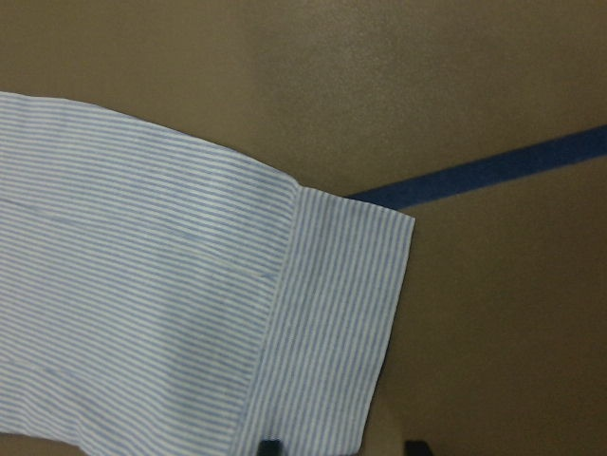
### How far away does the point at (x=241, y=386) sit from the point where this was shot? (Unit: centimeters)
16.7

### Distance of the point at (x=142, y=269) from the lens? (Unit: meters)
0.185

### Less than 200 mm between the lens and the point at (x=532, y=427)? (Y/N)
Y.

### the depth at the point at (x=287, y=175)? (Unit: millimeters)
174

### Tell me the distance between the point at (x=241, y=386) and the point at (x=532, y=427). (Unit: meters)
0.102

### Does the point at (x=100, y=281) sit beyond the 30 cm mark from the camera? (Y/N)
N.

